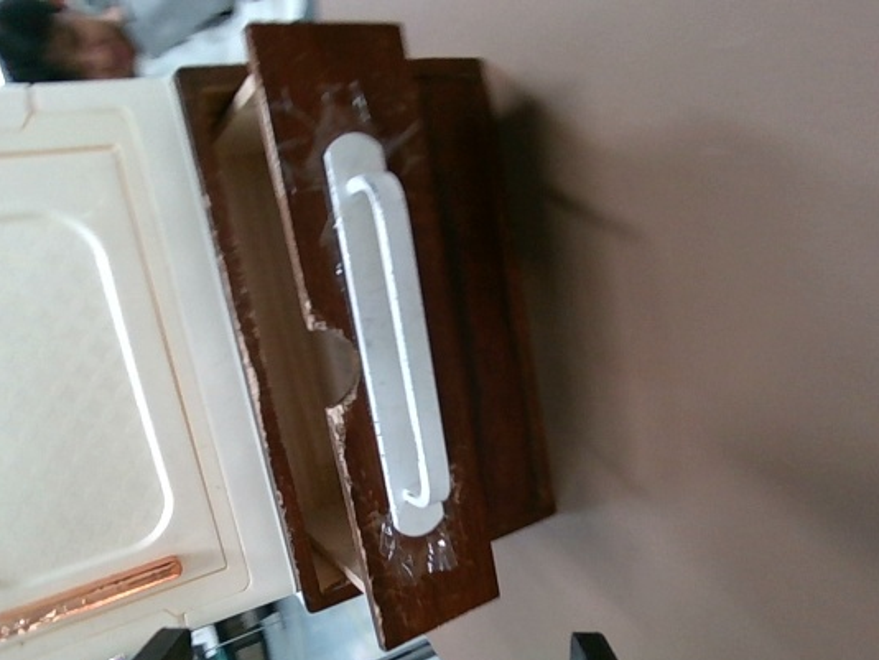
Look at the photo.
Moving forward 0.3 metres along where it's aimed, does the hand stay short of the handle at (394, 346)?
no
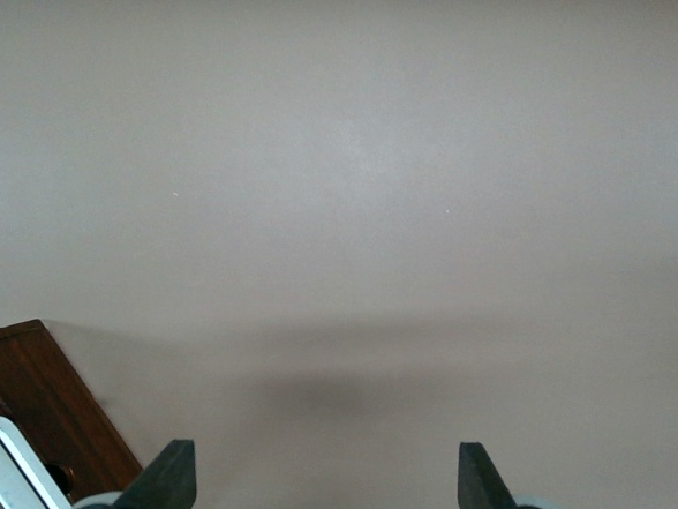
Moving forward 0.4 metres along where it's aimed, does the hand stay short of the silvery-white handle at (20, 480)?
no
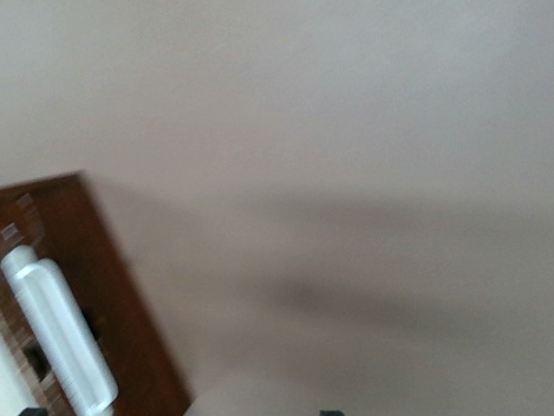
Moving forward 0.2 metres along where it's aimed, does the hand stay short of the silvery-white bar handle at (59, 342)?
yes
